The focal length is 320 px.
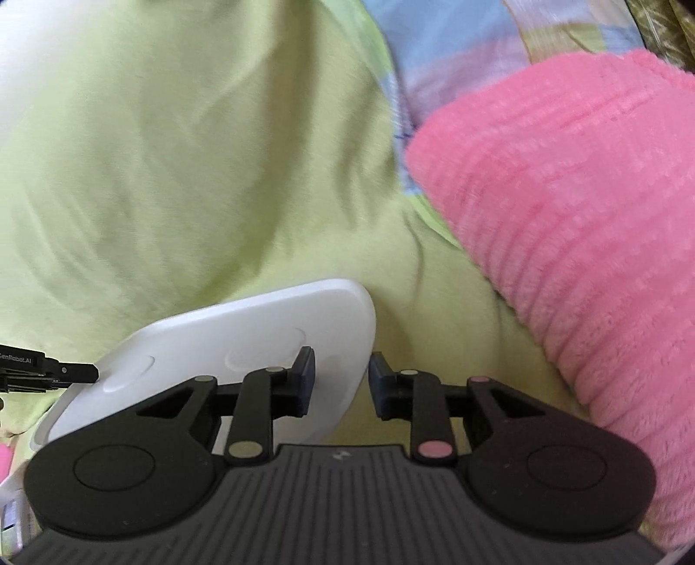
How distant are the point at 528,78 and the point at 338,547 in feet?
1.19

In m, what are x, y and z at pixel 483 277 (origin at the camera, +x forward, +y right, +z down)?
(0.253, 0.120, -0.003)

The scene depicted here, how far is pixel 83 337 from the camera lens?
40.5cm

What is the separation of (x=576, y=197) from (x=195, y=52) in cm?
34.6

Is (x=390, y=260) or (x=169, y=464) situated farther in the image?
(x=390, y=260)

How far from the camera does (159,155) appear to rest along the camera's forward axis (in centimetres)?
29.0

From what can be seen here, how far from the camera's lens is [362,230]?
0.38 meters

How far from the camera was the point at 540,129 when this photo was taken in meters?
0.20

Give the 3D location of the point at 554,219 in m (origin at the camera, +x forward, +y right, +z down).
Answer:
(0.157, 0.126, -0.036)

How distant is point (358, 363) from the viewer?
0.479 ft

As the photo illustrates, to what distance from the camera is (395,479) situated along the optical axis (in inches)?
1.90

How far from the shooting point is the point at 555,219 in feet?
0.51

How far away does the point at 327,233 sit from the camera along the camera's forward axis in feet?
1.29

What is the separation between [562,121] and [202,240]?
15.34 inches

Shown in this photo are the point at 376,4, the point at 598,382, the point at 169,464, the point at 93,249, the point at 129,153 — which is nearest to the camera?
the point at 169,464

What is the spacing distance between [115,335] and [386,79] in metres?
0.50

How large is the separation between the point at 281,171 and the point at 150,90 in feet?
0.58

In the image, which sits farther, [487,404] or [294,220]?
[294,220]

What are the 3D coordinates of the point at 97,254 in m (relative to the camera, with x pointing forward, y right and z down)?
(0.331, -0.310, -0.034)

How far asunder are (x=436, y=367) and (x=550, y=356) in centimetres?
8.4

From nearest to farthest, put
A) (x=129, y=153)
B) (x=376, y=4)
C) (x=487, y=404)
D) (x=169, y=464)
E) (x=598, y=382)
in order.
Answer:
1. (x=169, y=464)
2. (x=487, y=404)
3. (x=598, y=382)
4. (x=376, y=4)
5. (x=129, y=153)

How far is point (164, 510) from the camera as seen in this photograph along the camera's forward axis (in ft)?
0.12

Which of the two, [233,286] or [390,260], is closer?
[390,260]
